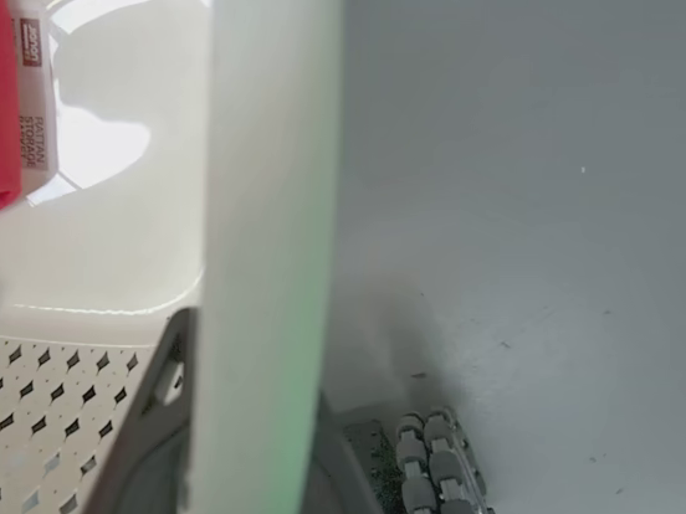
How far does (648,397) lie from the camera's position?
0.500m

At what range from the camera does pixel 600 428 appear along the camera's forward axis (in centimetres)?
50.9

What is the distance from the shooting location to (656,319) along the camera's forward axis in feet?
1.564

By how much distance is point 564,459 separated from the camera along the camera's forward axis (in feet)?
1.705
